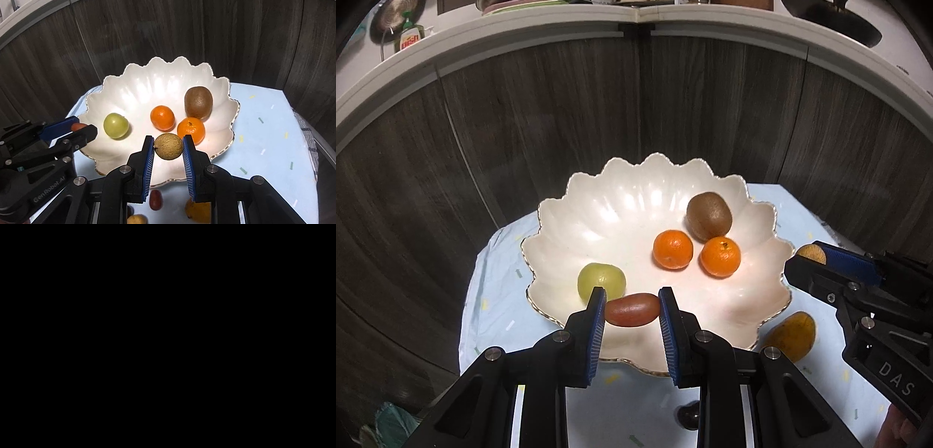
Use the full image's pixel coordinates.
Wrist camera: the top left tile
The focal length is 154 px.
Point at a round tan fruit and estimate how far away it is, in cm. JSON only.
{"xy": [168, 146], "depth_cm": 10.6}
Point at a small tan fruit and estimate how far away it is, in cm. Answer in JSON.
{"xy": [137, 221], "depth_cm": 15.8}
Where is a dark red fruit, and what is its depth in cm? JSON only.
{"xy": [155, 200], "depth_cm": 18.7}
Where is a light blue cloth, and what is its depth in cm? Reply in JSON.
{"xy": [265, 132], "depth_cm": 24.7}
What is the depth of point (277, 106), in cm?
28.1
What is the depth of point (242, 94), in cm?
33.0
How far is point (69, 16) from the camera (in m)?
0.339
